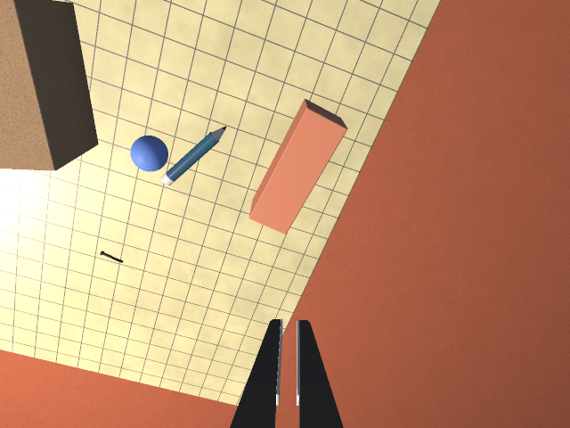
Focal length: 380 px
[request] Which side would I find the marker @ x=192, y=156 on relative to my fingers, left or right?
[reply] Left.
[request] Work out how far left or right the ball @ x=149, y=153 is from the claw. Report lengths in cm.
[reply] 16.6cm left.
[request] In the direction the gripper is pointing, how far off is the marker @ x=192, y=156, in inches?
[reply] 12.7in.
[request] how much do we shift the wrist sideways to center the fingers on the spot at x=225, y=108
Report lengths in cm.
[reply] 8.3cm left.
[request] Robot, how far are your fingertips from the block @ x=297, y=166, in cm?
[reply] 28.4cm.
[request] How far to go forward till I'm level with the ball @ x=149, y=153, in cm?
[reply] 29.4cm.
